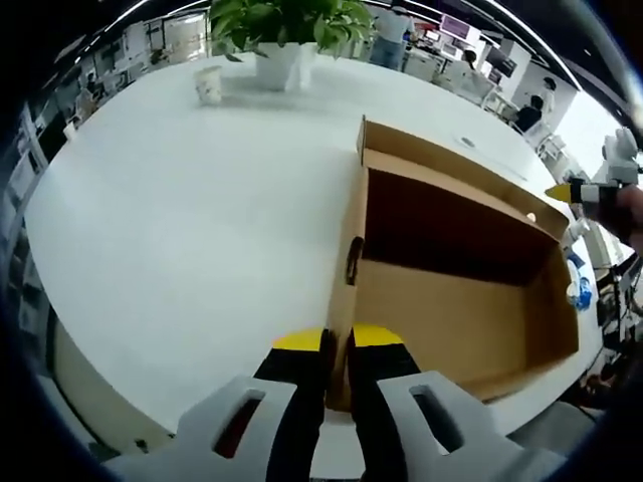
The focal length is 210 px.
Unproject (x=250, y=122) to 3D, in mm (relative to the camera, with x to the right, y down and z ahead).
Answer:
(-141, -197, 323)

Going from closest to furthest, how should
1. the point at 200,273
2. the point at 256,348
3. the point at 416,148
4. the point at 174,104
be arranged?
the point at 256,348, the point at 200,273, the point at 416,148, the point at 174,104

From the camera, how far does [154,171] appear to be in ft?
0.780

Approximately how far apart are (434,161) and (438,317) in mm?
219

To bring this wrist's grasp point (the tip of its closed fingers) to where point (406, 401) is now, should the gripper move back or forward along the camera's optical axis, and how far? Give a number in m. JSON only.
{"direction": "back", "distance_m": 0.077}

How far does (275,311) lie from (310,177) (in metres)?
0.166

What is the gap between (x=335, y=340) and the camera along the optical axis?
97mm

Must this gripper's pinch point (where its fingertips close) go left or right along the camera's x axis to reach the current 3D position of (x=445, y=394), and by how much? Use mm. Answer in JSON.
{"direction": "right", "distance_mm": 39}

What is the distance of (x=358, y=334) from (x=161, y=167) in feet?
1.154

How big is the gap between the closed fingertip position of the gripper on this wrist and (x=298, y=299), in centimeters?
6.0

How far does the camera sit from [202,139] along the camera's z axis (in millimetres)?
286

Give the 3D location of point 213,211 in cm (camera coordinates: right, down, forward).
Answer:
(-13.2, -2.4, 21.5)

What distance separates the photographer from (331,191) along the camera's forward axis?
252mm

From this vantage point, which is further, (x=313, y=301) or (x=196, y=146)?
(x=196, y=146)

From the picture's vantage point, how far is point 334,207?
0.240 m

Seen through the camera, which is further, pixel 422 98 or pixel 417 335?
pixel 422 98

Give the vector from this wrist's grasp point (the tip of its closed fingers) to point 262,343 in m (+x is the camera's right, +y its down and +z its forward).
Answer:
(-0.054, 0.042, 0.029)

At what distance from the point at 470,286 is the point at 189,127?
51.4cm

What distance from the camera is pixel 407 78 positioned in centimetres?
68.9

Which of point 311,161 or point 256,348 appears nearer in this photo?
point 256,348

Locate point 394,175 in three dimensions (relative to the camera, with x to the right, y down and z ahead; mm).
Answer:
(48, -43, 149)

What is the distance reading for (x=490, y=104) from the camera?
2482 mm

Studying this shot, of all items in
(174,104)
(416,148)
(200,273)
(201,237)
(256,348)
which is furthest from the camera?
(174,104)

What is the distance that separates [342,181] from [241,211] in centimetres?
12.8

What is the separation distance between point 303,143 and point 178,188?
0.194 metres

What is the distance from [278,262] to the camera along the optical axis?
0.640 ft

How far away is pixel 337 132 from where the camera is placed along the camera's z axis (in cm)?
32.9
